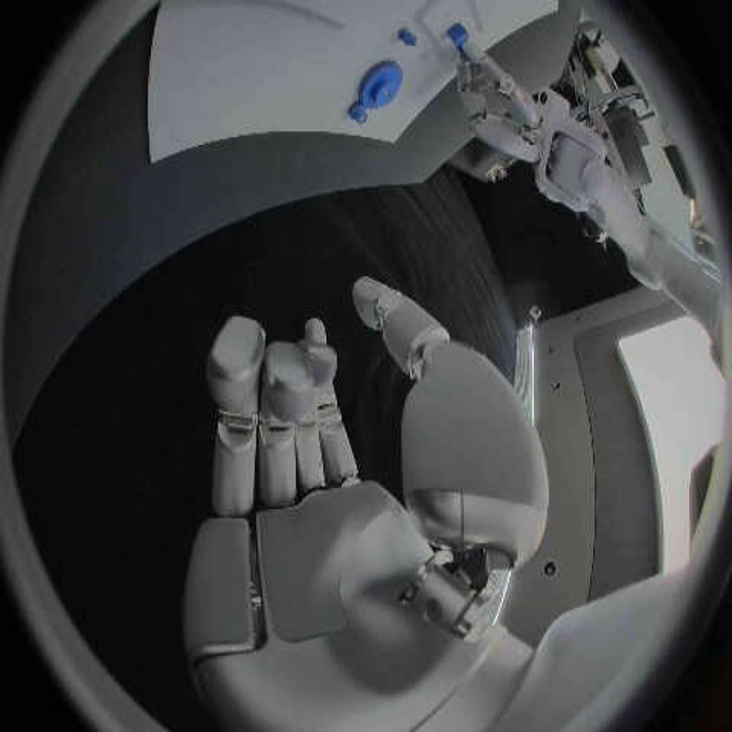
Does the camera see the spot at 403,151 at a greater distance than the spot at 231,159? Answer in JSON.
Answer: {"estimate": true}
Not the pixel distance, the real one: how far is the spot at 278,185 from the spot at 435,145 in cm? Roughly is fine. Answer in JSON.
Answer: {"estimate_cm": 47}
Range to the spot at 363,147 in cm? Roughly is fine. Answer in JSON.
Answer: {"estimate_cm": 29}
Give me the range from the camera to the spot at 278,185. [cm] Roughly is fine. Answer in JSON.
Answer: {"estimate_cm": 25}
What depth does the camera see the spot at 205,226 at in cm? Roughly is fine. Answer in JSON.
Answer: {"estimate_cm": 20}
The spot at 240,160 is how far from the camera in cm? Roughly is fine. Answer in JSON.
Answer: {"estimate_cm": 16}
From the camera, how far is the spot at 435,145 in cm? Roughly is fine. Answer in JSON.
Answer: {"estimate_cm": 43}
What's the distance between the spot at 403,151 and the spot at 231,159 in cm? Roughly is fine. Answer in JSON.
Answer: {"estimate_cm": 40}
